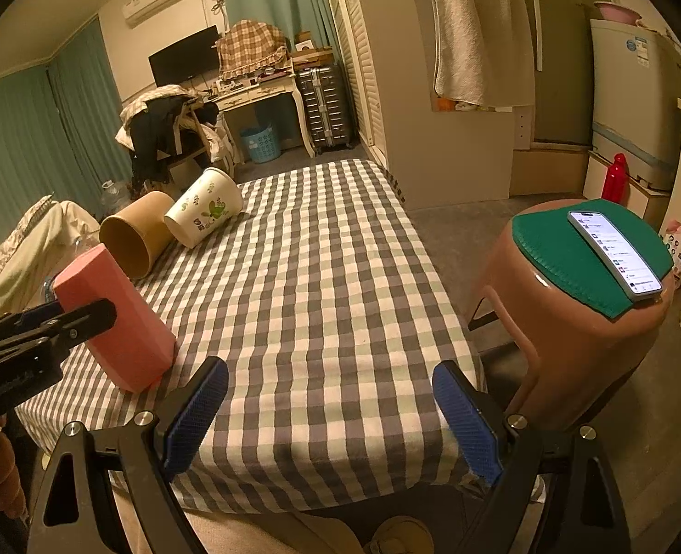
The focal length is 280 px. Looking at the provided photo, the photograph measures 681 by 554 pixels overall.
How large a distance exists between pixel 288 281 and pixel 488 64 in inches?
45.01

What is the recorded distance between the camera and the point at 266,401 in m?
0.147

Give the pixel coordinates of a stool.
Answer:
(575, 324)

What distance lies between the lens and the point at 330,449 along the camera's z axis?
121 millimetres

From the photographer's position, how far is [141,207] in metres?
0.266

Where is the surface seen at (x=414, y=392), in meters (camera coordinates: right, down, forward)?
(0.039, 0.059, 0.135)

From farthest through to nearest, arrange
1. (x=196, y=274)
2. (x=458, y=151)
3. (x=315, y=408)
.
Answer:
1. (x=458, y=151)
2. (x=196, y=274)
3. (x=315, y=408)

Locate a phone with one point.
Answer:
(616, 250)

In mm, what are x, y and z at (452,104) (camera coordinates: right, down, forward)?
(449, -685, 913)

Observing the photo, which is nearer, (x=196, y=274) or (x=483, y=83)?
(x=196, y=274)

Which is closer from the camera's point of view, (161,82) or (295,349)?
(295,349)

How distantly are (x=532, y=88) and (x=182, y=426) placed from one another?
145.6 centimetres

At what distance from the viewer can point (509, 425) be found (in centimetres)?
6.4

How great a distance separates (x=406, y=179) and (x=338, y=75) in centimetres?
130.1

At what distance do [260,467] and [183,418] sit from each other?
0.081m

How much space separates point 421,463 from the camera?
4.70 inches

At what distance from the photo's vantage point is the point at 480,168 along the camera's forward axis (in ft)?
3.605

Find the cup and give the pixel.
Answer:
[137, 238]

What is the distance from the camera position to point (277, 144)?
2.279 meters

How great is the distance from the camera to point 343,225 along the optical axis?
0.264 meters
